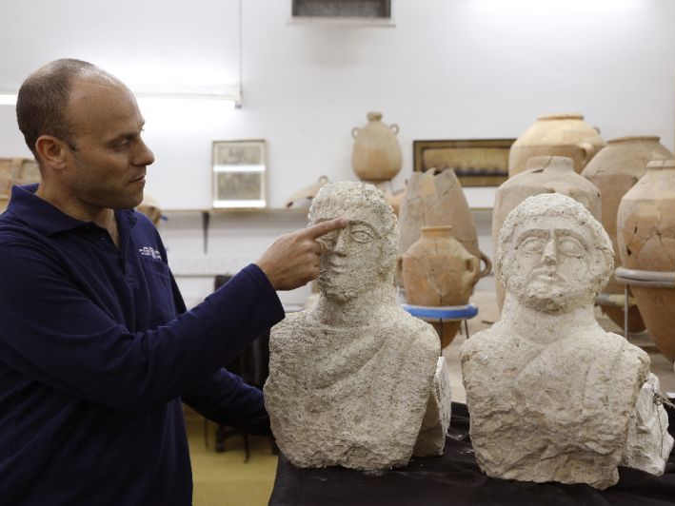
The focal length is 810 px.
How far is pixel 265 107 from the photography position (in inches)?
311

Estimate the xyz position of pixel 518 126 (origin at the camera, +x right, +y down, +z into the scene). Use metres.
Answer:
(1.75, -1.22, 7.84)

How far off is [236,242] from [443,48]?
277cm

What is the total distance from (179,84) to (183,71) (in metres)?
0.13

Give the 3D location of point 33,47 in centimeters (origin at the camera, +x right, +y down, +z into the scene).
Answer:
(-294, -200, 781)

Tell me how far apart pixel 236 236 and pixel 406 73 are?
2.31 m

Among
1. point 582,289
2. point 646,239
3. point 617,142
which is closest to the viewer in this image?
point 582,289

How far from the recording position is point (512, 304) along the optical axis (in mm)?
2380

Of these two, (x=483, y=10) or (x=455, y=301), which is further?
(x=483, y=10)

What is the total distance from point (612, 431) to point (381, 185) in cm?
575

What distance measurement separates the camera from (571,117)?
18.2 feet

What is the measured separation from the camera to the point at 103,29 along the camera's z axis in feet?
25.6

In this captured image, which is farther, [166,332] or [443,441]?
[443,441]

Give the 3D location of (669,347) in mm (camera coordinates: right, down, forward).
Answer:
(1620, 462, 3942)

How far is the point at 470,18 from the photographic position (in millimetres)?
7824

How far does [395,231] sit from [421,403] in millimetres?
516

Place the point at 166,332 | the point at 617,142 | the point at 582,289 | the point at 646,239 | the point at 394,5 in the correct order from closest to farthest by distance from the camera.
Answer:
1. the point at 166,332
2. the point at 582,289
3. the point at 646,239
4. the point at 617,142
5. the point at 394,5

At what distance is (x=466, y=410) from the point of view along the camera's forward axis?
118 inches

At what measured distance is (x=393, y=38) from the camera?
783 cm

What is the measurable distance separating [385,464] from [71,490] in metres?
0.86

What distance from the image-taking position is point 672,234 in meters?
3.78

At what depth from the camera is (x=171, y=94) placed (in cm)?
759

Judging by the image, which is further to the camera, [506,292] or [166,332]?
[506,292]
